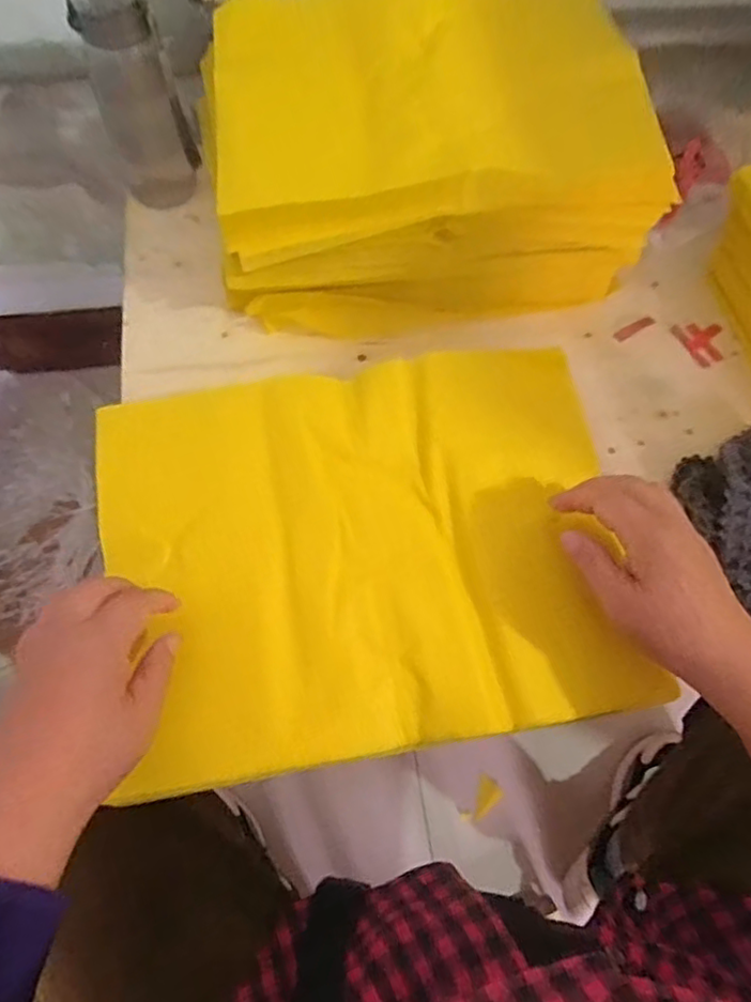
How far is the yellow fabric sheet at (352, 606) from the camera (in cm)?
42.6
